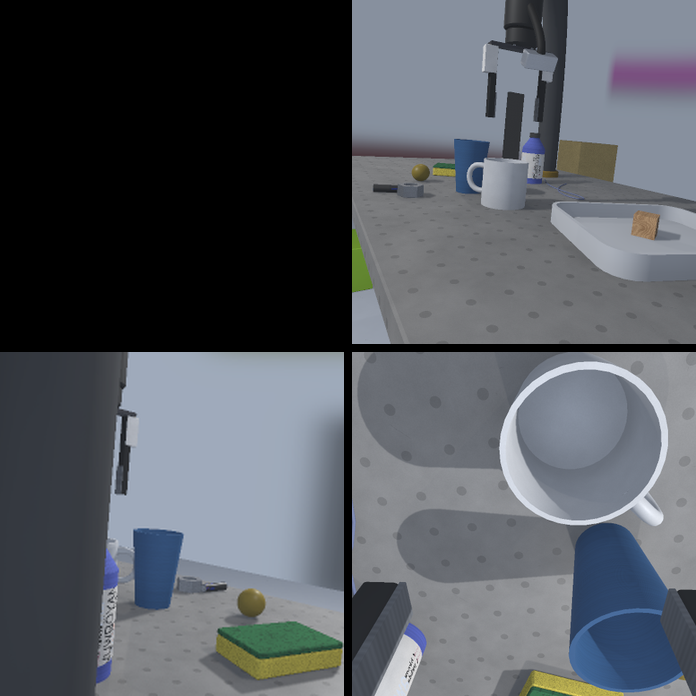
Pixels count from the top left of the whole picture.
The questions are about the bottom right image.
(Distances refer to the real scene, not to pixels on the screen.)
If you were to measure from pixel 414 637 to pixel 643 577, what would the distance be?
245 millimetres

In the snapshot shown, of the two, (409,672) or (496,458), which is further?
(409,672)

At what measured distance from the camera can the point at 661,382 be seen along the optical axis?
20.9 centimetres

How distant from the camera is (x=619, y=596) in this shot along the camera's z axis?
0.179 m

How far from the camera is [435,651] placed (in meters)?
0.361

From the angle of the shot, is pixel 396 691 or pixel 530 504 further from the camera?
pixel 396 691

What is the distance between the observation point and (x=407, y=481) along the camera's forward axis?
0.258 metres

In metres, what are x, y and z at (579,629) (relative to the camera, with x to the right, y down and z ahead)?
(0.031, 0.059, 0.181)

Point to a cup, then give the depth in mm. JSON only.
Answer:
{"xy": [609, 593], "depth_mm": 185}

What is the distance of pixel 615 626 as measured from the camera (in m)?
0.241

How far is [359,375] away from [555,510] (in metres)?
0.163

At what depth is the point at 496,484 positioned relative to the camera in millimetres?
254

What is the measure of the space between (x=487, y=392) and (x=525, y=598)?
0.187 m

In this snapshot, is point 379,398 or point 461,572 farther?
point 461,572

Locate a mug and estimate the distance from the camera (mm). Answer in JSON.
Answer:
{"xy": [584, 442], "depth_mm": 228}

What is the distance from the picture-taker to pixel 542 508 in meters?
0.176

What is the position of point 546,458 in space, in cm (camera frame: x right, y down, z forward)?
(1.6, -4.8, 23.6)

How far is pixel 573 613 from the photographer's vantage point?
0.203 m

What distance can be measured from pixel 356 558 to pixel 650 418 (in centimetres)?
27.0
